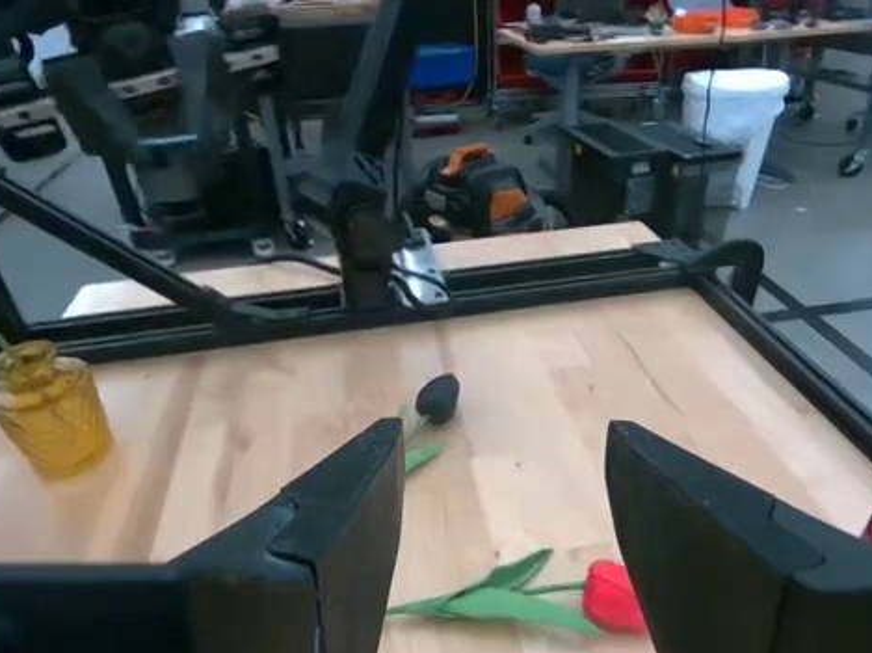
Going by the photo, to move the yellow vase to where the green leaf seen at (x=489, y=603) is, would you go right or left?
right

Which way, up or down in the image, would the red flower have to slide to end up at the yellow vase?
up

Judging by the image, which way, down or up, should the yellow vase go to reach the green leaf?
down

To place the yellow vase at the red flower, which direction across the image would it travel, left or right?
right

